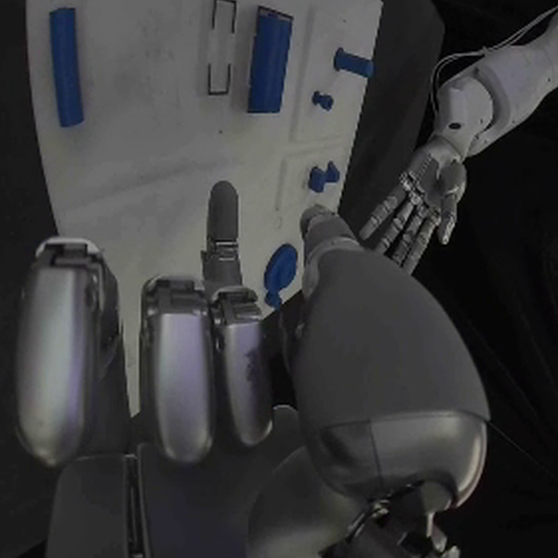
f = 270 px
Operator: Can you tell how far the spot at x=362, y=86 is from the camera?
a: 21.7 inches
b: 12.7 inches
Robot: b
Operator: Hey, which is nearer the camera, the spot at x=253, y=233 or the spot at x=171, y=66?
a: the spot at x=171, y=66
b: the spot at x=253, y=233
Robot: a
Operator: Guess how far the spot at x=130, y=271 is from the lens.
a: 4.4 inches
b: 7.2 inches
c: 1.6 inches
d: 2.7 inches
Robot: b
